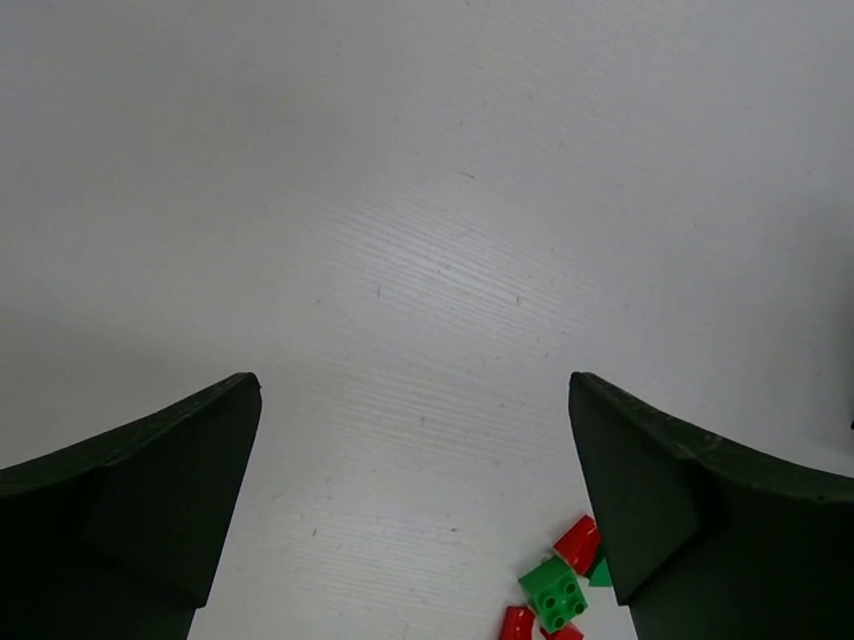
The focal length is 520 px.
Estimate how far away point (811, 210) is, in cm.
39.5
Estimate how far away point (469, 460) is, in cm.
32.1
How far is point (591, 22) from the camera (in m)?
0.327
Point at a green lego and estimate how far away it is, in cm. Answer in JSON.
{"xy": [550, 587], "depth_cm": 32.4}
